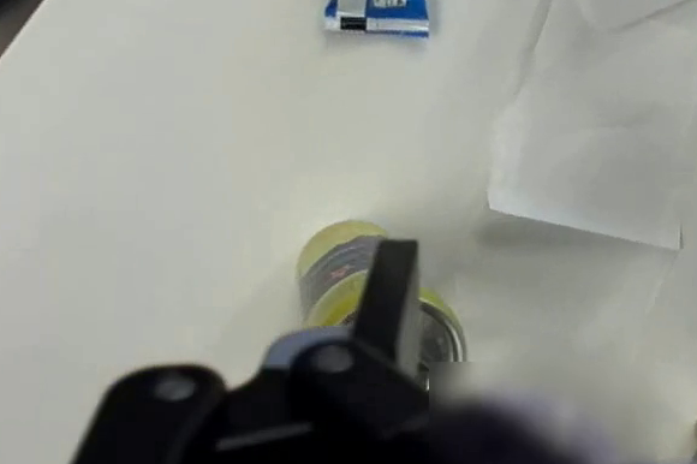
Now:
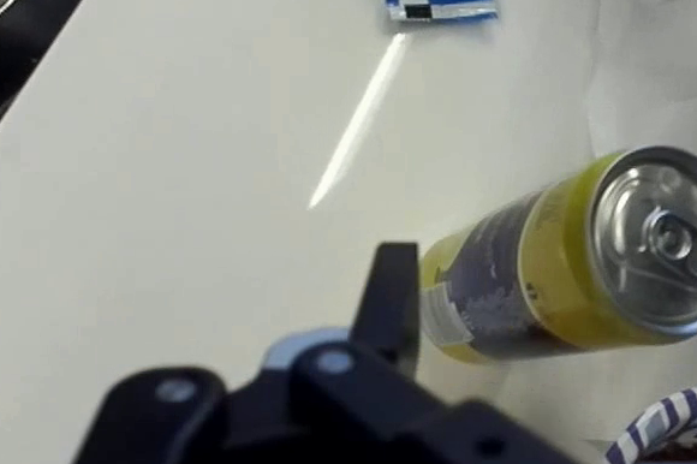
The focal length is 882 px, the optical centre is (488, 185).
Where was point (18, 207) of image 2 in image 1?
out of view
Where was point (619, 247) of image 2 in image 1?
hidden
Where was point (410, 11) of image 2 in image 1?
[345, 22]
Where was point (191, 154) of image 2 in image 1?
[131, 125]
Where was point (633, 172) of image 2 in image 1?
hidden
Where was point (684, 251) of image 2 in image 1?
hidden
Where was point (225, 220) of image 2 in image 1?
[151, 182]
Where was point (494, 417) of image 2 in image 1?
on the gripper
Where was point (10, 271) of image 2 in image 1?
out of view
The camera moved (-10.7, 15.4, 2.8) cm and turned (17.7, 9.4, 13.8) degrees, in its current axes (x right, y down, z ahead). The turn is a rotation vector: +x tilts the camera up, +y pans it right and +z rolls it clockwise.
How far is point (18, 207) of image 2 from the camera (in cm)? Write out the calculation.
In image 1: out of view, so can't triangulate
Depth by eye: about 31.1 cm
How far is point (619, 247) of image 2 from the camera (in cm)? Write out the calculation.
In image 1: hidden, so can't triangulate
Depth by eye: about 23.9 cm
